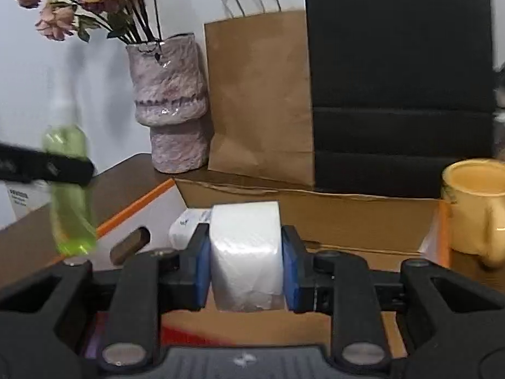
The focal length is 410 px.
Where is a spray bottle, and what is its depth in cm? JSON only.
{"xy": [73, 218], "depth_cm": 22.6}
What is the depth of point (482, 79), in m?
0.442
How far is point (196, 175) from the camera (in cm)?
71.8
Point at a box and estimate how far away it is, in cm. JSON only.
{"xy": [327, 225], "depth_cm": 44.5}
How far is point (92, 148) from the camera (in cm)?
100.4
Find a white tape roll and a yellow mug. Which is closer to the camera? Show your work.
White tape roll: pixel (246, 256), depth: about 11.4 cm
Yellow mug: pixel (483, 209), depth: about 36.4 cm
Compare the depths: 11.4 < 36.4
Answer: white tape roll
